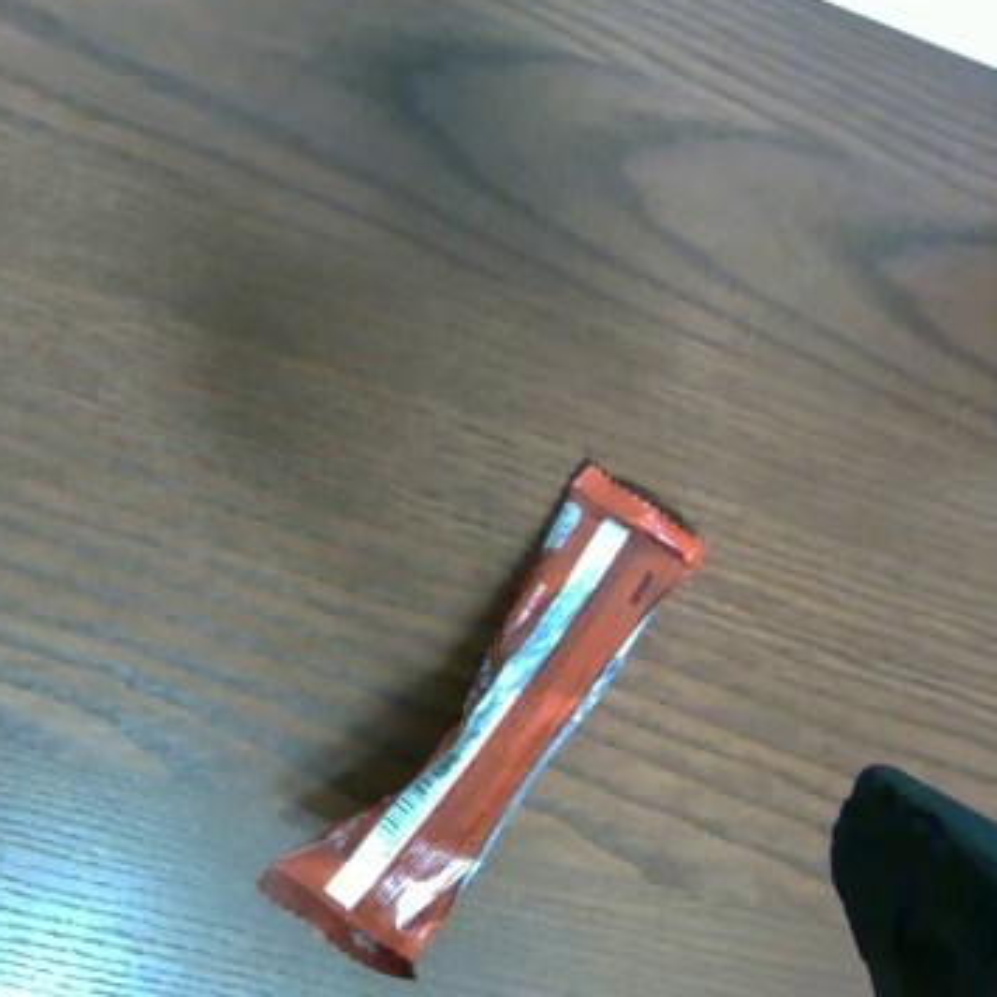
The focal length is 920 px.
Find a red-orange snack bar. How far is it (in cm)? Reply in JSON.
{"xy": [369, 883], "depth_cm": 25.6}
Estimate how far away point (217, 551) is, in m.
0.295
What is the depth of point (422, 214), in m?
0.324
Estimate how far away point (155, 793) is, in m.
0.281
